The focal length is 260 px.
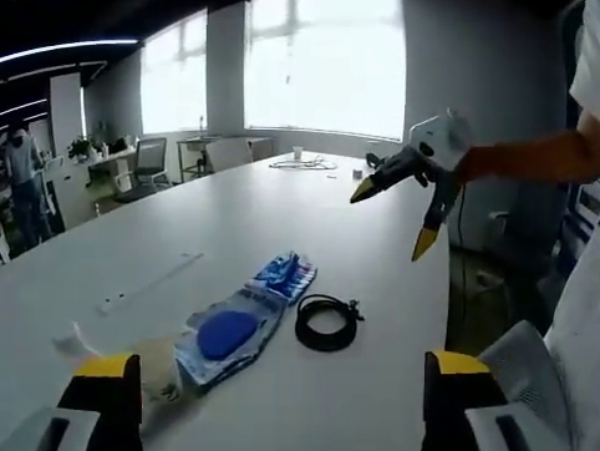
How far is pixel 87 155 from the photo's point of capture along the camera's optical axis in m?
2.487

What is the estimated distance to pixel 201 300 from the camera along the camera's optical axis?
0.470 metres

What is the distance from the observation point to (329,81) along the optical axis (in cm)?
234.9

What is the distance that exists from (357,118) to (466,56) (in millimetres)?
1275

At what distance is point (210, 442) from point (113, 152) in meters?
3.818

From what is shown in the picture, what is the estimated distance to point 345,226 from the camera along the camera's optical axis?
2.668ft

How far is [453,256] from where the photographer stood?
7.022ft

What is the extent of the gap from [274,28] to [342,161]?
1933 mm

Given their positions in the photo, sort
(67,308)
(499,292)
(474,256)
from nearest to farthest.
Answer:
(67,308)
(499,292)
(474,256)

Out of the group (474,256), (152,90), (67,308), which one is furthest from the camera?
(152,90)

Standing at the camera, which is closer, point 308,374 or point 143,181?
point 308,374

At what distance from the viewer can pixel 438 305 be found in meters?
0.472

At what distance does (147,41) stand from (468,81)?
15.602 feet

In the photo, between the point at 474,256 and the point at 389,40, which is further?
the point at 474,256

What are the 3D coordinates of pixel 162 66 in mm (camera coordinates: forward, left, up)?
(3200, 2125, 2589)

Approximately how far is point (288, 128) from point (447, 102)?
5.409 feet

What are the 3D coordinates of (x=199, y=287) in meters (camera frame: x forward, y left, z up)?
(0.508, 0.208, -0.127)

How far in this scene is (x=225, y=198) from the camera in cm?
102.3

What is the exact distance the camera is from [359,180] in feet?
4.518

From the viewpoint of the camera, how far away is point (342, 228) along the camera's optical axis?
79.8 centimetres

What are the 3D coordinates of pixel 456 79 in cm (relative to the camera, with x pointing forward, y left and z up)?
(172.0, -137.2, 128.5)

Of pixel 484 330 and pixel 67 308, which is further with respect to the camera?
pixel 484 330

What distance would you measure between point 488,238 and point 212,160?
6.600 feet
